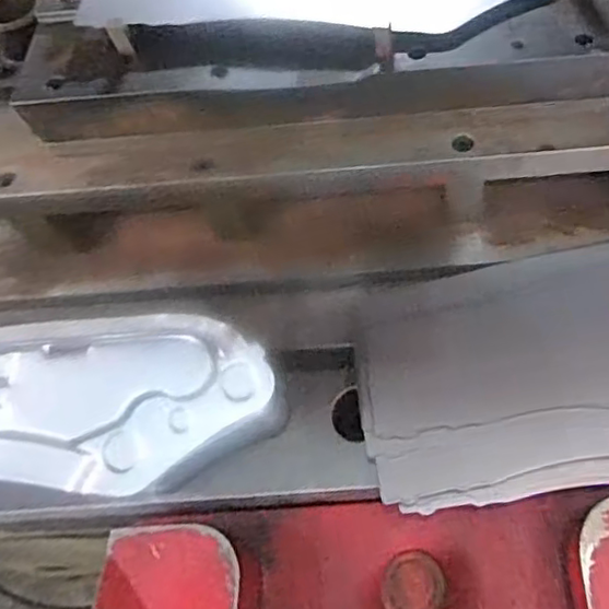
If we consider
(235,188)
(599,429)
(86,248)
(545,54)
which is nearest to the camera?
(545,54)

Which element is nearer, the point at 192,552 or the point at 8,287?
the point at 192,552

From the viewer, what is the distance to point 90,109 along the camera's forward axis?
642 millimetres

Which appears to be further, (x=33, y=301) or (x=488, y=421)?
(x=33, y=301)

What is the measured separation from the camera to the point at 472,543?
64.9 cm

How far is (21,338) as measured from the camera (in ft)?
1.905

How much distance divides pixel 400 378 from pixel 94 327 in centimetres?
27.1

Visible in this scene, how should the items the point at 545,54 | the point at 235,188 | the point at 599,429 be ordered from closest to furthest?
the point at 545,54 < the point at 599,429 < the point at 235,188

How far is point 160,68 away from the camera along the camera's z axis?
23.86 inches

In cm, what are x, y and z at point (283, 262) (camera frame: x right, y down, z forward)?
(-2.0, -4.8, 73.7)

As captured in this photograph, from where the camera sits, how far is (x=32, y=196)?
70.6 centimetres

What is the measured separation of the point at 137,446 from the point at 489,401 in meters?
0.305

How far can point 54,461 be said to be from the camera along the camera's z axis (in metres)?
0.569

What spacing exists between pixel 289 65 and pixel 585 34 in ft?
0.879

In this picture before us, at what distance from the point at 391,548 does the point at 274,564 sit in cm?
11.5

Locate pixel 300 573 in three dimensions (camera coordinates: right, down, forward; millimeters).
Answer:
(2, 253, 684)

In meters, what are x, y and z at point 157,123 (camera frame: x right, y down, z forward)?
(-0.140, -0.178, 0.646)

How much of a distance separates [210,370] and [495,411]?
26.2 centimetres

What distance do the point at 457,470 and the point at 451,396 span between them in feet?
0.213

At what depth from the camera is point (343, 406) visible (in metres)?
0.667

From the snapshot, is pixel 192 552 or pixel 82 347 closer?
pixel 82 347

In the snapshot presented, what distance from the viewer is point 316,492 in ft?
2.217

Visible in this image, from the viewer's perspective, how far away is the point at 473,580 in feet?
2.098
